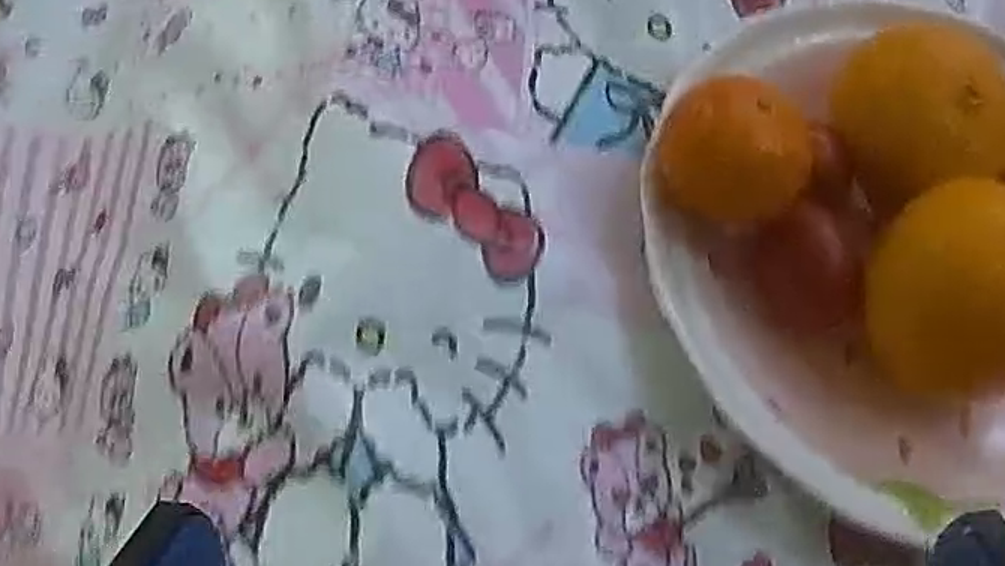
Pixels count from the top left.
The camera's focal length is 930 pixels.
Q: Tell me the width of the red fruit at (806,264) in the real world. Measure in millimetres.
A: About 34 millimetres.
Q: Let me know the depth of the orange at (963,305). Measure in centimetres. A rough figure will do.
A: About 23 centimetres.
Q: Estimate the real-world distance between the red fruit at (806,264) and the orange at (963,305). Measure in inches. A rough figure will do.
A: About 2 inches.
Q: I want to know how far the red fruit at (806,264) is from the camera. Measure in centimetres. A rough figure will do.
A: About 25 centimetres.
